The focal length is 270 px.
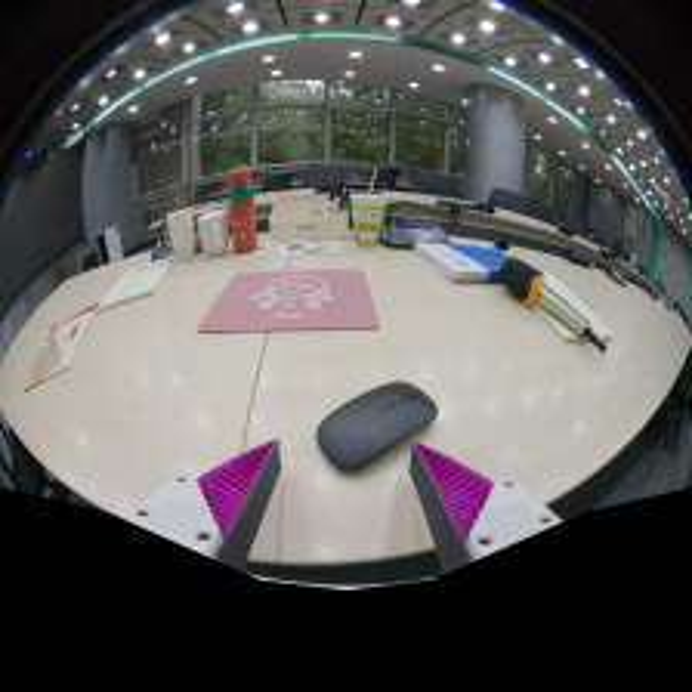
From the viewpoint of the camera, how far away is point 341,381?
0.280m

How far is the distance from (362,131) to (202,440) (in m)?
5.450

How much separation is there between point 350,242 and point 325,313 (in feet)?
1.273

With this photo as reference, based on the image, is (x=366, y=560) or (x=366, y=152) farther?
(x=366, y=152)

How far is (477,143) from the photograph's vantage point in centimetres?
280.9

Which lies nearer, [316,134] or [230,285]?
[230,285]

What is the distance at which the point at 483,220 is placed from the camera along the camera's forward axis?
1.690 metres

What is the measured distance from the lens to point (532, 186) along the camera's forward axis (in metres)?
3.808

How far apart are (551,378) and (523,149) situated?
4480 mm

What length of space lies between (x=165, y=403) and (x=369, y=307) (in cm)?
30.8

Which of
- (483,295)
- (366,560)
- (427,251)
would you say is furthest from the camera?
(427,251)

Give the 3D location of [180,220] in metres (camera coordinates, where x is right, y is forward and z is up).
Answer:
(-0.428, 0.545, 0.321)

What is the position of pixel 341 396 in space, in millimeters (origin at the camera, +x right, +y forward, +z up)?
(-5, 263, -51)

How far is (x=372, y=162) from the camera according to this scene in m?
4.232

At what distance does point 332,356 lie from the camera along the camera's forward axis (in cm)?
31.1

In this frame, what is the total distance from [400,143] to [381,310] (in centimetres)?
535.1

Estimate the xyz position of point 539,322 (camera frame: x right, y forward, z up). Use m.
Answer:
(0.344, 0.392, 0.040)

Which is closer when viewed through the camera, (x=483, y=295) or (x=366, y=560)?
(x=366, y=560)

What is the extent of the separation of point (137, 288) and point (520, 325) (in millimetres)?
774

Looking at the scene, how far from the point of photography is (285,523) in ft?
0.523

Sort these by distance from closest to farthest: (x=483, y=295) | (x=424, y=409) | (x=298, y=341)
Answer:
(x=424, y=409) → (x=298, y=341) → (x=483, y=295)

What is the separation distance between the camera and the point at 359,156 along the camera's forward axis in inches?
162.70

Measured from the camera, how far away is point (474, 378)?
0.933ft
